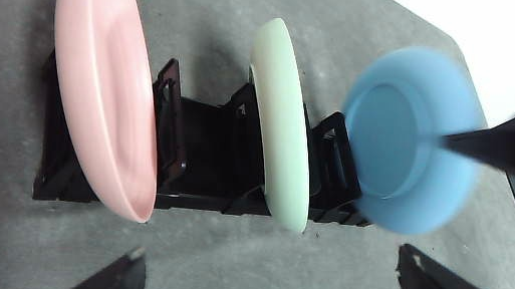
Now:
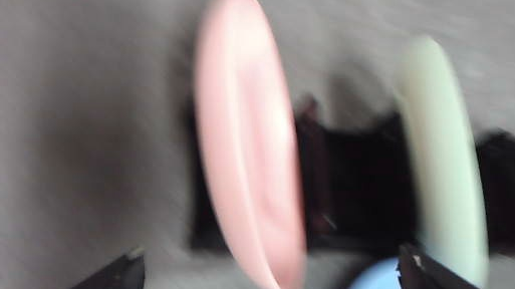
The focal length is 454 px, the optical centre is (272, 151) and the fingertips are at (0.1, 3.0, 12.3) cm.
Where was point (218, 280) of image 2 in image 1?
[66, 225]
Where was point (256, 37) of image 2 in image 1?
out of view
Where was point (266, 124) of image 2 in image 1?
[126, 83]
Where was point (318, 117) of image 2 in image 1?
[175, 77]
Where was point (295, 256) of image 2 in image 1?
[148, 197]
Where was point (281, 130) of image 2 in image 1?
[140, 90]
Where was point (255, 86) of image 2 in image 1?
[117, 46]
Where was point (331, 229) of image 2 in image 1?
[183, 171]
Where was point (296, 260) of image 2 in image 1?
[148, 202]
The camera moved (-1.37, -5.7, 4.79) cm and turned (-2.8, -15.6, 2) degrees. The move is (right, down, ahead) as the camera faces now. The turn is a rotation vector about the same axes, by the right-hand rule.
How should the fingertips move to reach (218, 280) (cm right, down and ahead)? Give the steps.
Match in image 1: (66, 225)
Lens distortion: small
Without the rotation = (66, 225) rotated by (2.8, 15.6, -2) degrees = (205, 202)
Shift in y = 202 − 280 = -78 px
Pixels from centre = 202 − 151 = 51 px
Depth = (focal length × move down − pixels from centre × move ahead) ÷ shift = (454 × (-5.7) − 51 × 4.79) ÷ (-78) = (-2587.8 − 244.29) ÷ (-78) = -2832.09 ÷ (-78) = 36.3 cm
Right of the camera = (x − centre x) × depth ÷ focal length = (218 − 272) × 36.3 ÷ 454 = -4.3 cm
Down from the camera = (y − centre y) × depth ÷ focal length = (280 − 151) × 36.3 ÷ 454 = 10.3 cm
Offset = (right, down, depth) − fingertips = (-4.3, 10.3, 36.3) − (0.1, 3.0, 12.3) = (-4.4, 7.3, 24.0) cm
Would the fingertips close on that exact spot? no
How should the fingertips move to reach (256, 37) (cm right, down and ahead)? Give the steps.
Match in image 1: out of view, so can't triangulate
Depth by eye ≈ 36.3 cm
Right of the camera = (x − centre x) × depth ÷ focal length = (256 − 272) × 36.3 ÷ 454 = -1.3 cm
Down from the camera = (y − centre y) × depth ÷ focal length = (37 − 151) × 36.3 ÷ 454 = -9.1 cm
Offset = (right, down, depth) − fingertips = (-1.3, -9.1, 36.3) − (0.1, 3.0, 12.3) = (-1.4, -12.1, 24.0) cm
Would the fingertips close on that exact spot? no
